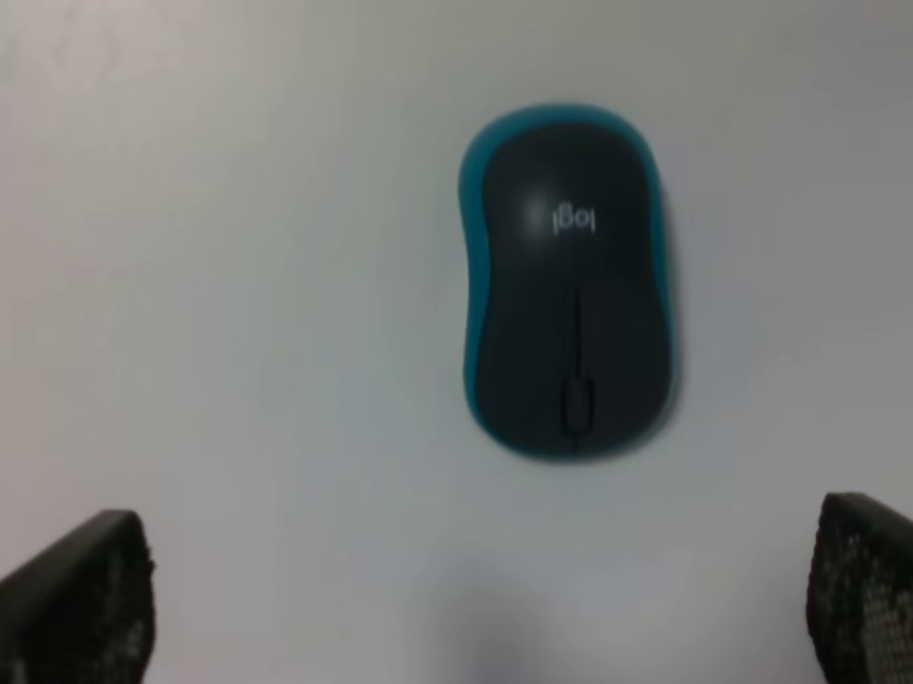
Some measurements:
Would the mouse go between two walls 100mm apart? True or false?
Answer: true
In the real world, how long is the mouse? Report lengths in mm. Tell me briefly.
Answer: End to end, the mouse spans about 94mm.
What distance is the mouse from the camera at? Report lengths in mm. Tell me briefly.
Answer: The depth of the mouse is 214mm.
